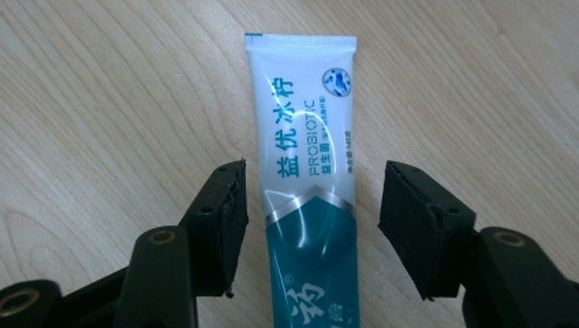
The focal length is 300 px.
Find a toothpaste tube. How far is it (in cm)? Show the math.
Location: (301, 64)
Edges: (260, 180), (352, 179)
Apparent size = sqrt((352 - 260)^2 + (180 - 179)^2) = 92 px
Actual size: about 3.4 cm
Depth = focal length * actual size / apparent size = 300 * 3.4 / 92 = 11.1 cm
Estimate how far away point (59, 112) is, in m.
0.13
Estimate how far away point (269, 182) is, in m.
0.11
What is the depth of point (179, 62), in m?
0.13
